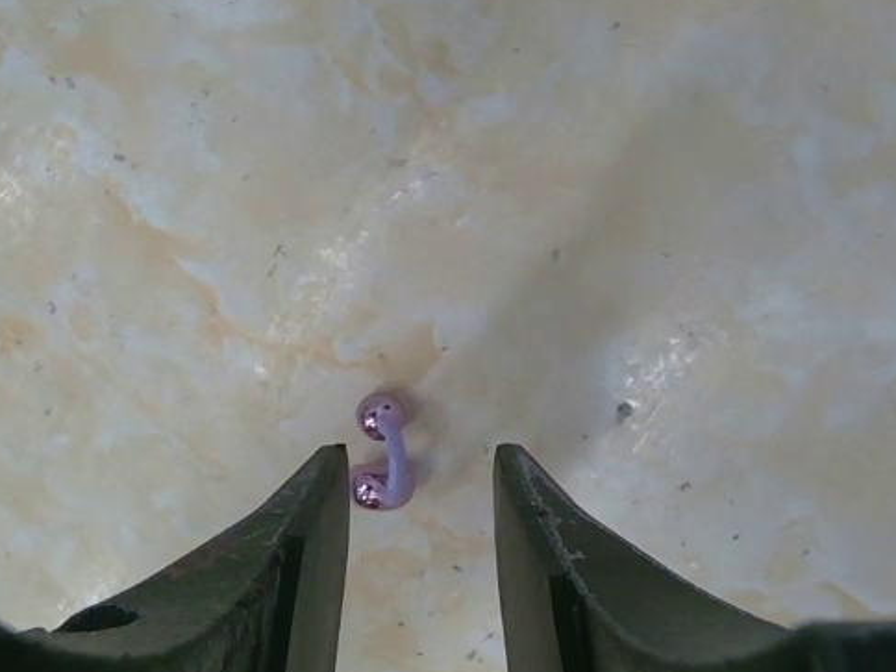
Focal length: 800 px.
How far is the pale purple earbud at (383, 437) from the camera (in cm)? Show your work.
True size ≈ 3.3 cm
Opposite edges: (383, 393), (383, 510)
Apparent size = 510 − 393 = 117 px
Depth = focal length × true size ÷ apparent size = 800 × 3.3 ÷ 117 = 22.6 cm
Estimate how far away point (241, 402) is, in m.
0.220
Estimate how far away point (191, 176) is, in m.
0.207
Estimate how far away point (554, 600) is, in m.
0.081
